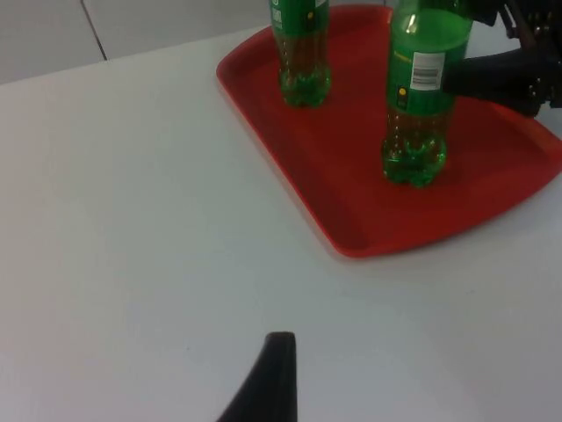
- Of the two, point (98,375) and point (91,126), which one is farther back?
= point (91,126)
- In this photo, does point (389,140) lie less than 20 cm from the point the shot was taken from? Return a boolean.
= False
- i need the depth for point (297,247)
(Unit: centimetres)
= 50.1
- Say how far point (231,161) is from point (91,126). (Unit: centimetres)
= 18.8
